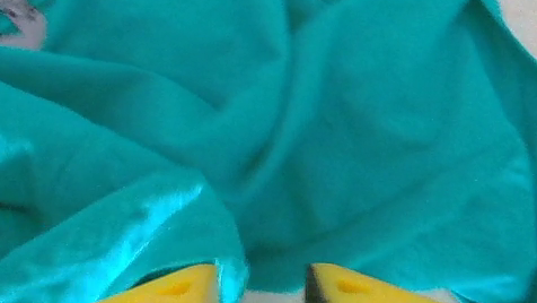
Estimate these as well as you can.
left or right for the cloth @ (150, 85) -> Left
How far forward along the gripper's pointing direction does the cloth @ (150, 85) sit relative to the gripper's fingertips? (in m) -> 0.087 meters
